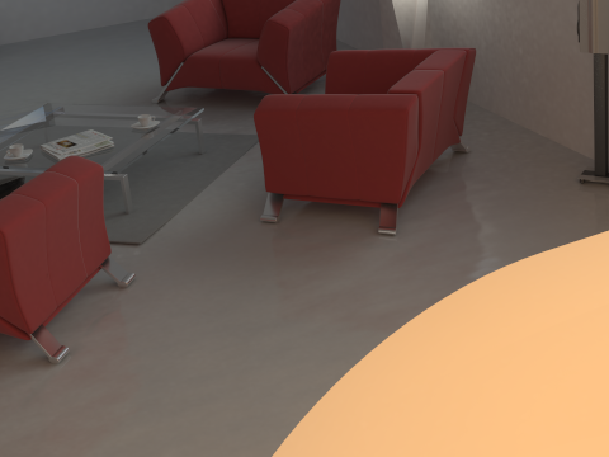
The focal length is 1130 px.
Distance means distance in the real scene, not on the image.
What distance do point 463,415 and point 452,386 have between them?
6 cm

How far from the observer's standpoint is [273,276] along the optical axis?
572cm

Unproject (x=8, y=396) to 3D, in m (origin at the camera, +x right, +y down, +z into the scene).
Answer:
(-1.23, 0.70, 4.98)

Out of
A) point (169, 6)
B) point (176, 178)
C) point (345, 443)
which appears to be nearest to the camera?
point (345, 443)

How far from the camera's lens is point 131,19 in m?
11.1

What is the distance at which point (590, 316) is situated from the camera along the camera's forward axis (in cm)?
159

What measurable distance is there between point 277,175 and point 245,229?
1.12ft

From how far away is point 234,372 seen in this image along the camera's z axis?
16.2 feet

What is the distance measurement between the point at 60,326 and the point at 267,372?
116 cm

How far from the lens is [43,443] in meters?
4.62

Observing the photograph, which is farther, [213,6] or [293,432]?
[213,6]

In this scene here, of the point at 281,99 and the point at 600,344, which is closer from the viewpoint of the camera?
the point at 600,344

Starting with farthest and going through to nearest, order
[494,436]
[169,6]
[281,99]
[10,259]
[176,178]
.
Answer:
[169,6] > [176,178] > [281,99] > [10,259] > [494,436]

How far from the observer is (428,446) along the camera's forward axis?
151 centimetres

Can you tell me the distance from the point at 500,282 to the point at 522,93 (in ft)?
18.7

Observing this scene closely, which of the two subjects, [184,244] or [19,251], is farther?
[184,244]

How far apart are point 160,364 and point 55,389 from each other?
442 millimetres

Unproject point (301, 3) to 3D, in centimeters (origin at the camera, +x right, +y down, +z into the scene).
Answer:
(-3, -163, 811)

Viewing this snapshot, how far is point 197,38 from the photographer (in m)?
8.38

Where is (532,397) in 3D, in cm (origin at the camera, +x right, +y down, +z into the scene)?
(30, 22, 148)

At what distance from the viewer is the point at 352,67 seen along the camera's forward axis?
22.4 ft

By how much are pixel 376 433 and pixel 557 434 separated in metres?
0.28

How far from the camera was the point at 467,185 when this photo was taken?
651 centimetres
